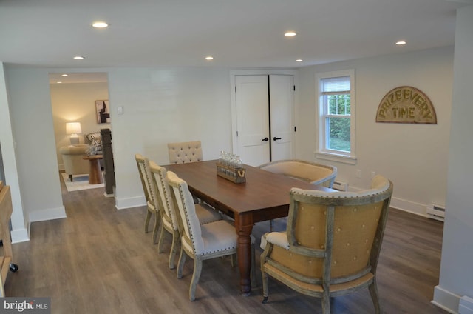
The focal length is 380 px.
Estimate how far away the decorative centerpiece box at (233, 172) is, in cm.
387.5
